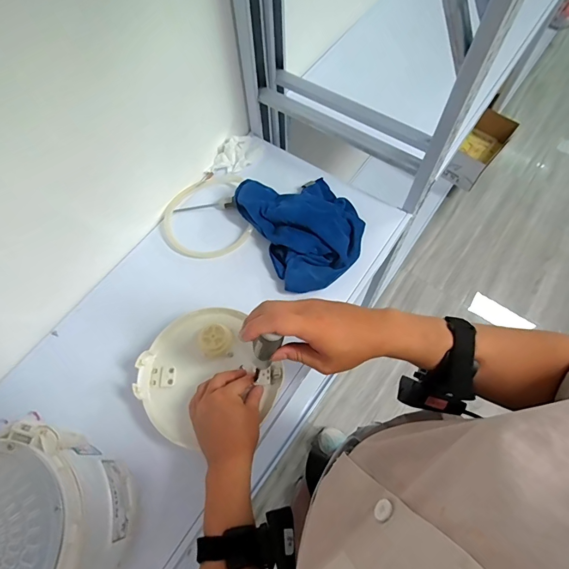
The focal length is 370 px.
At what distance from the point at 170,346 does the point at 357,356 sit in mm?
324

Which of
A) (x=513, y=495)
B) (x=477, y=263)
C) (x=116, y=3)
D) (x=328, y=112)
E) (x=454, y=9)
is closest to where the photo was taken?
(x=513, y=495)

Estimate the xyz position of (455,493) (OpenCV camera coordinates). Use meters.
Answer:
(0.107, 0.131, 0.233)

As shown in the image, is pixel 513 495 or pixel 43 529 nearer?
pixel 513 495

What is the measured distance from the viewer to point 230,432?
445 mm

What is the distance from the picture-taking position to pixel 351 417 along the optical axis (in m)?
1.612

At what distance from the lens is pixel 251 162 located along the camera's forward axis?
0.789m

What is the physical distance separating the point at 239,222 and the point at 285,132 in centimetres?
34.2

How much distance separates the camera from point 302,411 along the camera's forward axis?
148.9 centimetres

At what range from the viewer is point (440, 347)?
15.07 inches

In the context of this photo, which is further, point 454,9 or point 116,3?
point 116,3

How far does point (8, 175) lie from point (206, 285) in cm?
37.8

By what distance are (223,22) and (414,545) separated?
759 millimetres

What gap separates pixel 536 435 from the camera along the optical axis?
0.234m

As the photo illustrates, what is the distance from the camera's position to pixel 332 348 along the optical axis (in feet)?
1.205

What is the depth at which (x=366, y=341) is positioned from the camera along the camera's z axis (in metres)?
0.382

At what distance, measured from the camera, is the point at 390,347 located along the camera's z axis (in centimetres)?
38.3

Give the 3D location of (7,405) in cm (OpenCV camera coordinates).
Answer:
(-44.2, 19.3, 59.2)

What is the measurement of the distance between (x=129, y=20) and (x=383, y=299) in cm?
129.6

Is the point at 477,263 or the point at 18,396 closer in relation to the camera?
the point at 18,396

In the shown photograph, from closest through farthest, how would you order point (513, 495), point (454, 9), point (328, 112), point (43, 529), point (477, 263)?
point (513, 495) < point (43, 529) < point (454, 9) < point (328, 112) < point (477, 263)

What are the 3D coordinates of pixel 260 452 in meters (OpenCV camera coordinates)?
(-0.090, 0.636, 1.399)

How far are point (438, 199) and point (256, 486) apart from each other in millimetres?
1457
